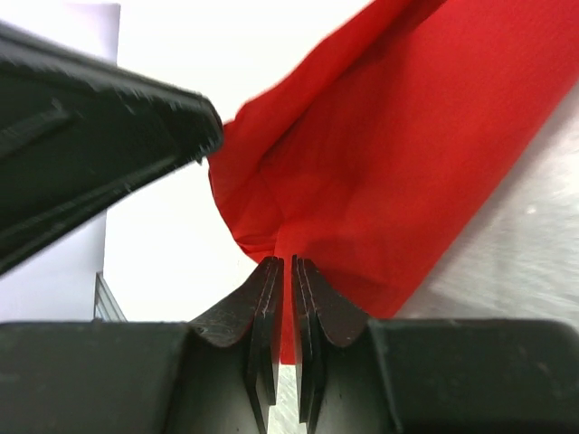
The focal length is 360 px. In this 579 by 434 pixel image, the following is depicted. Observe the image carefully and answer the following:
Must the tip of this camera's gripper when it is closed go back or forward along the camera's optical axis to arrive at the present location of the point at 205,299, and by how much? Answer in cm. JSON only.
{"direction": "forward", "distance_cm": 14.9}

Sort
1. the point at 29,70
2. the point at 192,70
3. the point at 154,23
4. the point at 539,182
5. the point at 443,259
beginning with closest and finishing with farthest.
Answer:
the point at 29,70, the point at 539,182, the point at 443,259, the point at 192,70, the point at 154,23

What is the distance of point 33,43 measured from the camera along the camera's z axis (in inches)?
3.22

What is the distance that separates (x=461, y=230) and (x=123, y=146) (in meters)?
0.11

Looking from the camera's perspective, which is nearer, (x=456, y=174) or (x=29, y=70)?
(x=29, y=70)

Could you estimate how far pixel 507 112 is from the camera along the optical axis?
0.363 feet

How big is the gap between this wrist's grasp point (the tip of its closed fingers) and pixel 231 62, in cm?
18.5

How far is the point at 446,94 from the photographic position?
12.3 centimetres

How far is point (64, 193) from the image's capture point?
0.09 metres

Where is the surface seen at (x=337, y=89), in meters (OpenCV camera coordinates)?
(0.020, -0.051, 0.145)

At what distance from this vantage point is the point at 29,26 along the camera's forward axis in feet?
1.69

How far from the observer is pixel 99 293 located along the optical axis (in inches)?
25.36

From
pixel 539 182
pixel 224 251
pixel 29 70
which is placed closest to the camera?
pixel 29 70

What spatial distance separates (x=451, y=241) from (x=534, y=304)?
31 millimetres

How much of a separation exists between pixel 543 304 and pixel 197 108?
0.388 ft

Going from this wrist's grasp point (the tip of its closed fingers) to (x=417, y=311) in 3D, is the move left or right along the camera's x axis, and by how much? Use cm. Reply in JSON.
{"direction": "right", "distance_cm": 5.6}

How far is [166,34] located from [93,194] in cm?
36.0

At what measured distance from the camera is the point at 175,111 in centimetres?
8.8

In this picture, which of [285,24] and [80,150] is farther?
[285,24]

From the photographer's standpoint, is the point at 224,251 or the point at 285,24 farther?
the point at 224,251

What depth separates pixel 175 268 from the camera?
356 mm

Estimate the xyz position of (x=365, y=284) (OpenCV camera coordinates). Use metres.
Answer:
(0.032, 0.028, 0.146)

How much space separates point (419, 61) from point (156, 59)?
1.219 feet

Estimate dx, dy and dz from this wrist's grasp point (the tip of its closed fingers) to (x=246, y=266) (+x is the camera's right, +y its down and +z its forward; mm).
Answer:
(-26, 16, 100)

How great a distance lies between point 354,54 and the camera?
0.14 metres

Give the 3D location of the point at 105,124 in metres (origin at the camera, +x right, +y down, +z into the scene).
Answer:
(-0.043, -0.022, 0.084)

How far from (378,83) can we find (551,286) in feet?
0.30
